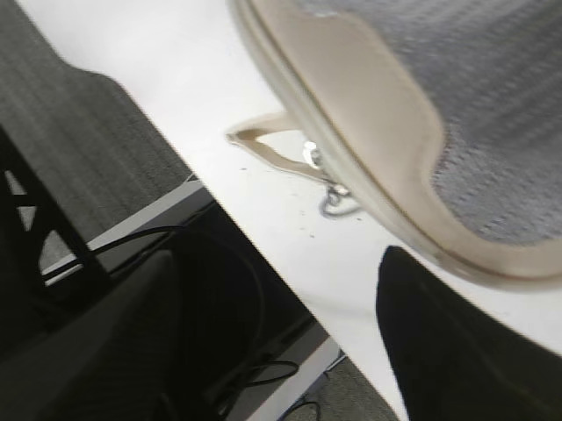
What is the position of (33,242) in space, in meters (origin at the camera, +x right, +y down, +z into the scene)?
(-0.243, 0.047, 0.424)

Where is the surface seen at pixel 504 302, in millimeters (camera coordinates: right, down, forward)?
(125, 61, 245)

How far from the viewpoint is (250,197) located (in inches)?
11.53

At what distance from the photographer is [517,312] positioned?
0.244 meters

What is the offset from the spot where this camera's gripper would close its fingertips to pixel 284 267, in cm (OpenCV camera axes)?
(0.2, 2.3, 16.8)

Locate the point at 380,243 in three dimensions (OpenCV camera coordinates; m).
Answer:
(0.060, 0.030, 0.266)

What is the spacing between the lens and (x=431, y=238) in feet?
0.450

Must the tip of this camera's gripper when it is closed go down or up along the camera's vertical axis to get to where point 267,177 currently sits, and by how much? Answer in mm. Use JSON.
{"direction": "up", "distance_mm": 37}

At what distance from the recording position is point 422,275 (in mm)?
100

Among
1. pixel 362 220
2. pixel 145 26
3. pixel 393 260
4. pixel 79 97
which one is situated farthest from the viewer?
pixel 79 97

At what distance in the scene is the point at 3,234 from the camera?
0.390 metres

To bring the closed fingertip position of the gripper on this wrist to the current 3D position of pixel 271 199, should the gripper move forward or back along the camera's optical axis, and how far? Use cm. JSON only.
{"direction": "forward", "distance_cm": 16.7}

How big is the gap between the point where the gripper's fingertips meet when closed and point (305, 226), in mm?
161

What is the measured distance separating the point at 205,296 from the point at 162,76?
0.984 feet

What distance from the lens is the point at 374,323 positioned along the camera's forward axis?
271mm

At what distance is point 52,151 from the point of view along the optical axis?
142.3cm

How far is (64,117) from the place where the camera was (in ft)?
4.591

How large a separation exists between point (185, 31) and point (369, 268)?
0.664 feet

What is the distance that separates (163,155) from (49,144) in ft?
1.423

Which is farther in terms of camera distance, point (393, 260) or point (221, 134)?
point (221, 134)

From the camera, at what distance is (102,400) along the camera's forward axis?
0.073 m

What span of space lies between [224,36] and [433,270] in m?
0.201

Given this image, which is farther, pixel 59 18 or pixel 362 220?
pixel 59 18

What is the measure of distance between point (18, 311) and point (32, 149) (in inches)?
48.93

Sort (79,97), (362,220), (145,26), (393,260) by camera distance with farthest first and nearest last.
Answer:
(79,97)
(145,26)
(362,220)
(393,260)

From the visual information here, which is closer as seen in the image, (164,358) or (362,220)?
(164,358)

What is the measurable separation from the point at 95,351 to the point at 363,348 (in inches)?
9.03
